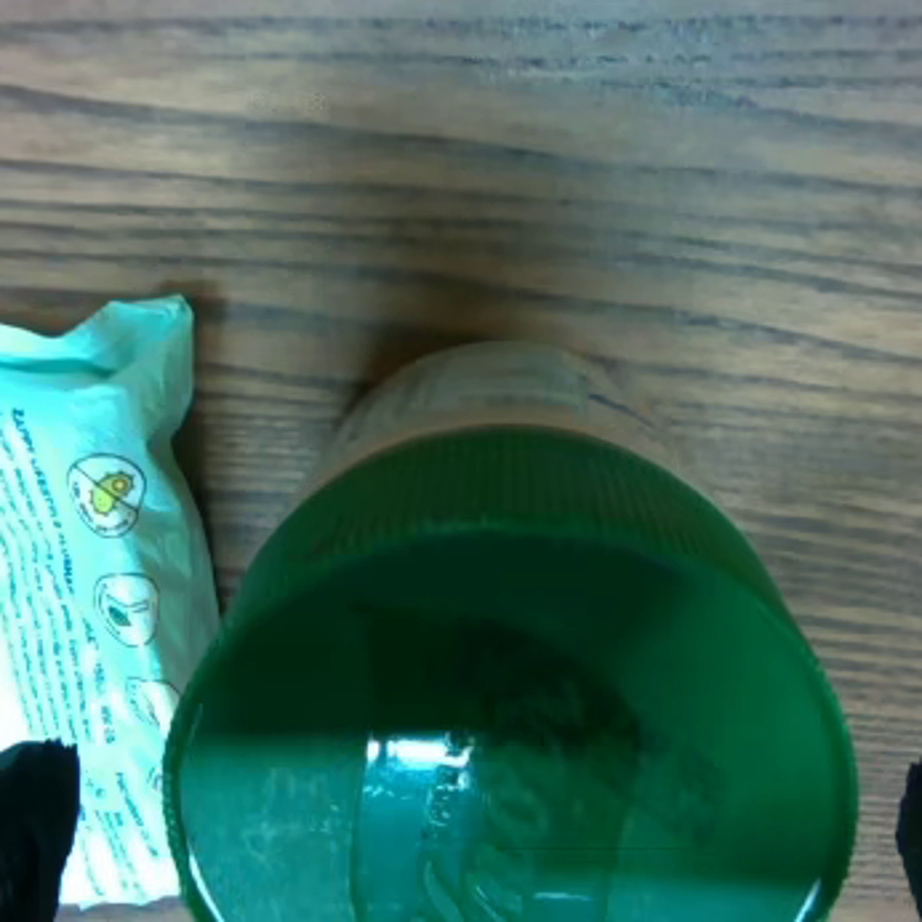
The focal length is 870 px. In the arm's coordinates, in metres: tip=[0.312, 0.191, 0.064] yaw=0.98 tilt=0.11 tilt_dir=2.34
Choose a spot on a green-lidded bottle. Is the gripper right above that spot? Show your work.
Green-lidded bottle: pixel (510, 760)
Spot straight below the gripper: (487, 545)
Error right in the picture ≈ 0.002 m
Error up in the picture ≈ 0.012 m, after correcting for the viewing angle (in raw pixels, the point is below the landing spot)
Picture right, in the arm's axes = (cos(yaw), sin(yaw)) = (cos(0.98), sin(0.98)) = (0.557, 0.830)
Picture up, in the arm's axes = (-sin(yaw), cos(yaw)) = (-0.830, 0.557)
Move = error right × picture right + error up × picture up = 0.002 × (0.557, 0.830) + 0.012 × (-0.830, 0.557) = (-0.009, 0.008) m
Goal = tip + move = (0.312, 0.191) + (-0.009, 0.008) = (0.303, 0.199) m
Distance to move = √((-0.009)² + 0.008²) = 0.012 m
Lined up (within 0.02 m)? 0.012 < 0.02, so yes
